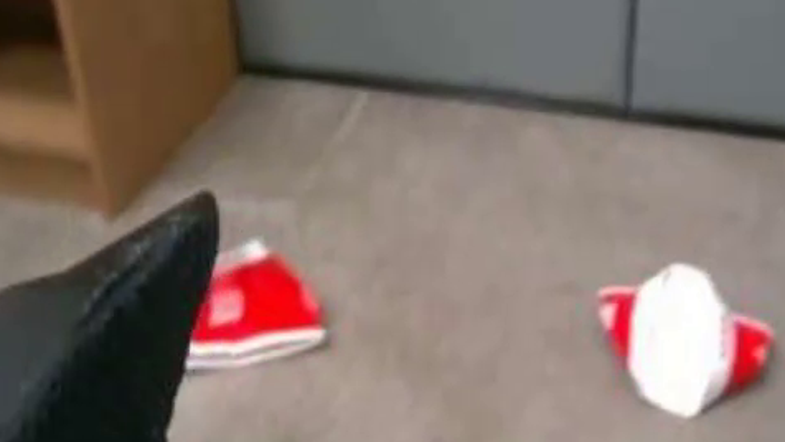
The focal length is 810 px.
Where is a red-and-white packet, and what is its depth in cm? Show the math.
Location: (691, 353)
Edges: (627, 365), (726, 306)
Size in pixels = √((726 - 627)² + (365 - 306)²) = 115 px
True size ≈ 9.3 cm
Distance from the camera = focal length × true size / size in pixels = 810 × 9.3 / 115 = 65.5 cm
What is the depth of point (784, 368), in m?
0.72
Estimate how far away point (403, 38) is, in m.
1.09
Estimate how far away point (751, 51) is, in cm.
98.9
